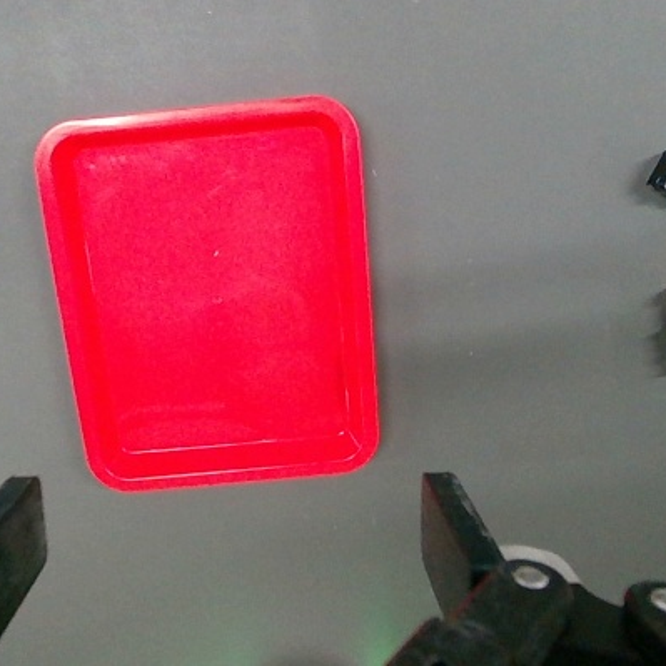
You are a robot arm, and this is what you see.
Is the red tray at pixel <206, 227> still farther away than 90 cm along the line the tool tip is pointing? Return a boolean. false
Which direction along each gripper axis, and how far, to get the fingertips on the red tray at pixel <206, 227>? It's 2.0 in left, 2.6 in up and 16.0 in forward.
